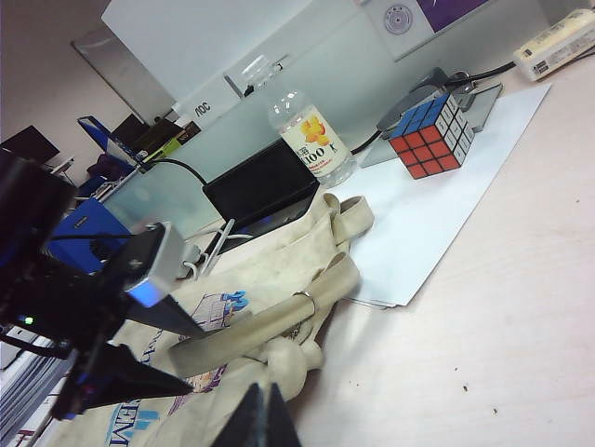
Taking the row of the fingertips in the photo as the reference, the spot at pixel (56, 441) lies below it.
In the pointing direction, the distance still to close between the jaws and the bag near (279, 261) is 0.347 metres.
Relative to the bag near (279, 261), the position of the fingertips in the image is lower.
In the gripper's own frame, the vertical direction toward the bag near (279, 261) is down.
